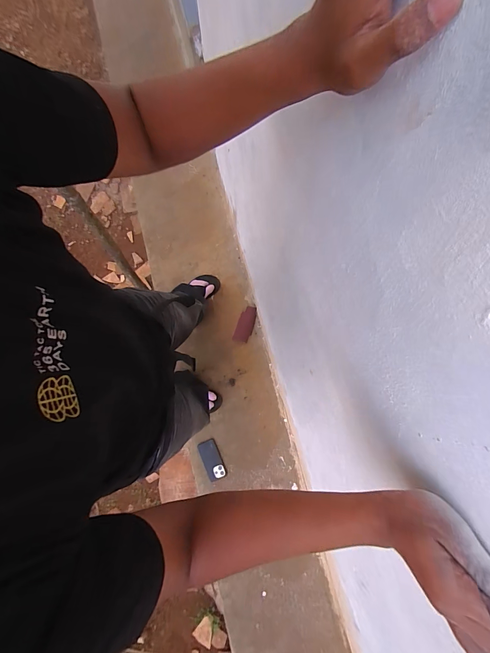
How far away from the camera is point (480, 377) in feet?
0.701

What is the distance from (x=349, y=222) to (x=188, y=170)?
1698 mm

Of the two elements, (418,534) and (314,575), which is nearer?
(418,534)

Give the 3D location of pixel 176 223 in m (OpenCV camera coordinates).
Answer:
(-0.368, -0.555, 1.755)

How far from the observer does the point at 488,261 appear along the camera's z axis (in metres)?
0.183

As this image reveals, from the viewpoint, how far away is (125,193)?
237.1 cm

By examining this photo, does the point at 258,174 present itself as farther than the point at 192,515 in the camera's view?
Yes

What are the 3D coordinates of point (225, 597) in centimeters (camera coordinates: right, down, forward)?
(-8.2, 112.8, 134.8)

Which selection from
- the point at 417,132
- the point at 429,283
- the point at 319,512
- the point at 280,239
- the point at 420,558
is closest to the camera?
the point at 417,132

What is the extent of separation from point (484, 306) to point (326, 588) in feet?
5.316

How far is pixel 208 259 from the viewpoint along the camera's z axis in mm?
1629

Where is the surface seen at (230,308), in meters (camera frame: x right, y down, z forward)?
(-0.071, -0.087, 1.595)

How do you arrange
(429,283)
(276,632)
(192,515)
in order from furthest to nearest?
(276,632) > (192,515) > (429,283)

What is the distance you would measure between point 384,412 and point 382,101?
12.18 inches

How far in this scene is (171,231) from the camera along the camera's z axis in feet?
5.789

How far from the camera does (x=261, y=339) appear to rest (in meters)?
1.539

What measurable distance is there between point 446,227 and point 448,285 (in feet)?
0.125

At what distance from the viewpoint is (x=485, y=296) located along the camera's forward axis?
191 mm

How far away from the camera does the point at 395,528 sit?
292 millimetres

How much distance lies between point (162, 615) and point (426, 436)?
2.091m

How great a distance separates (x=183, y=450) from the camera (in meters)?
1.685

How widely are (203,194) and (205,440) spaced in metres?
1.249
